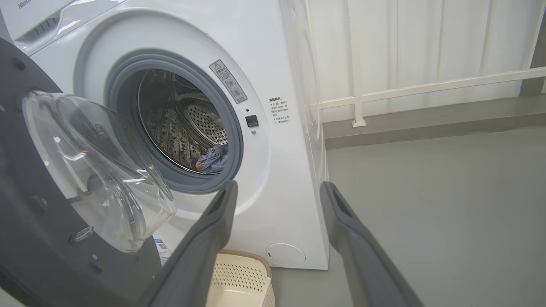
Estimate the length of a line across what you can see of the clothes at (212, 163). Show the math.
Actual span ~ 6.9 cm
Opposite edges: (212, 148), (212, 172)
Span in the image = 172 - 148 = 24 px
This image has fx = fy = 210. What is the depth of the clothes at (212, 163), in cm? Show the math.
Depth = focal length * actual span / span in the image = 210 * 6.9 / 24 = 60.4 cm
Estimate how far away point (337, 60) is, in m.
1.128
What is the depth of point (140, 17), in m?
0.347
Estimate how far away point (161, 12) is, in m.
0.323
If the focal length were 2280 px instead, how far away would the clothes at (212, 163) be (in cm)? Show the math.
Depth = focal length * actual span / span in the image = 2280 * 6.9 / 24 = 655.5 cm
